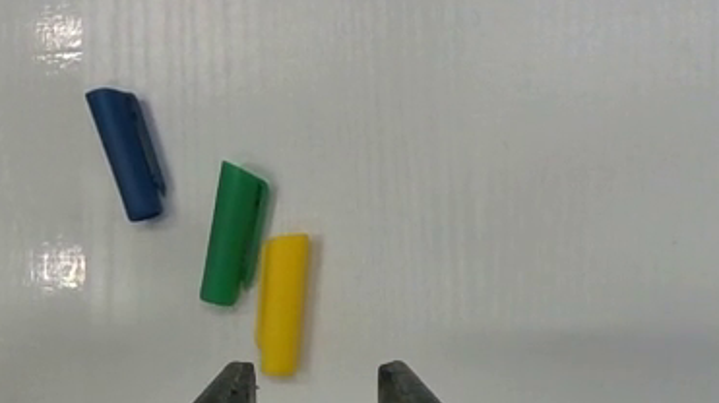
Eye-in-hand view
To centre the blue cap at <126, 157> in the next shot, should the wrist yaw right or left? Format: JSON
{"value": "left"}

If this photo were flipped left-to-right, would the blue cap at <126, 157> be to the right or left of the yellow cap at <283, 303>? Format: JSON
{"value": "right"}

